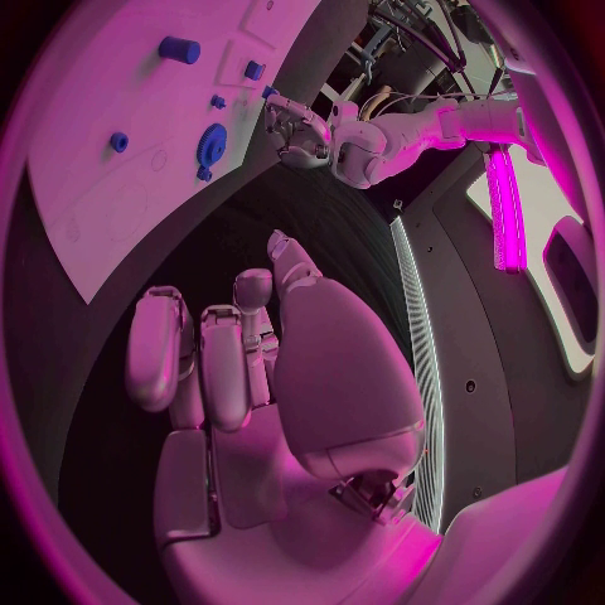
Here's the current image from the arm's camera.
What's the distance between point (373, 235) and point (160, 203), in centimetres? ~205.0 centimetres
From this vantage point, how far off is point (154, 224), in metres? ~0.187 metres
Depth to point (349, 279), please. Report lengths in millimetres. ~1139 millimetres
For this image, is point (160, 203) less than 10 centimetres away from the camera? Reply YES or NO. NO
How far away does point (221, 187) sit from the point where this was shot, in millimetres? ~343 millimetres
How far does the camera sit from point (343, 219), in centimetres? ~147.3 centimetres
